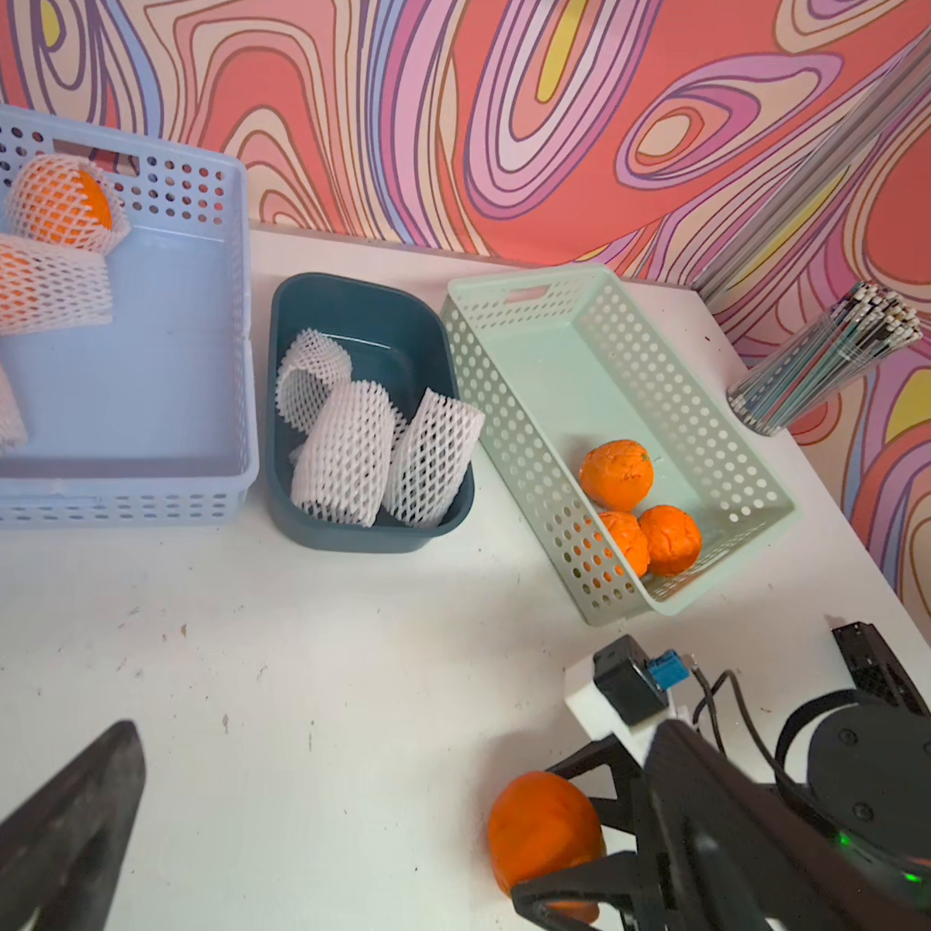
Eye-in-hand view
Should the end effector go left or right so it's aligned with the light blue basket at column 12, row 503? -> left
What's the along-axis gap between the gripper tips and the light blue basket? Measure in inches. Leave out the unit. -> 8.1
